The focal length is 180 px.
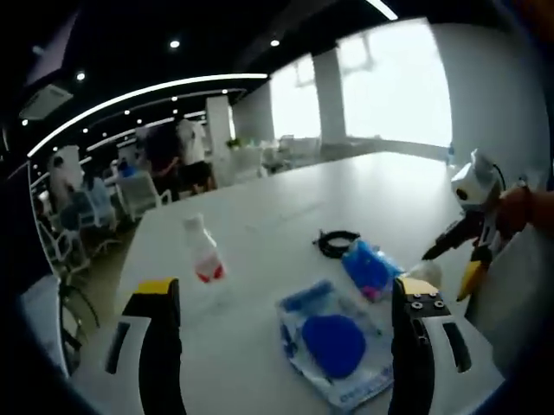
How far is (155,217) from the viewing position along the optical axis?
28.71 inches

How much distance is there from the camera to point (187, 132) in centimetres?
211.6

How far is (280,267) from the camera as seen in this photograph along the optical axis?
378mm

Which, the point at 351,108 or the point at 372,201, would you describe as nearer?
the point at 372,201

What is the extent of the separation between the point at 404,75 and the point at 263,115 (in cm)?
371.3

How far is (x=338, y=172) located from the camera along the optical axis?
1101mm

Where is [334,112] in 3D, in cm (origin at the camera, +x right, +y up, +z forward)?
(82.8, 148.5, 269.4)

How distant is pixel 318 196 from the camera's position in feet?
2.439

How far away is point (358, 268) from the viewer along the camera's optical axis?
0.320 meters

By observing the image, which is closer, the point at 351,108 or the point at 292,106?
the point at 351,108

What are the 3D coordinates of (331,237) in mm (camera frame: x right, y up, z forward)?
(119, -88, 453)

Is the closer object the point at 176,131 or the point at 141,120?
the point at 176,131

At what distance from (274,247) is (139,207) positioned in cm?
221.0

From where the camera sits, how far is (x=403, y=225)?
17.93 inches

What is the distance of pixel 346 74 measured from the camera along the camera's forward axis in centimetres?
221.3

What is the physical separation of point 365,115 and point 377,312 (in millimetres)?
2678

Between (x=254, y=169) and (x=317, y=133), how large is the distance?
5.076ft

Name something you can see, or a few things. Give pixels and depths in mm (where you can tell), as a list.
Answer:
- coiled black cable (335, 242)
- round white table (260, 251): 441 mm
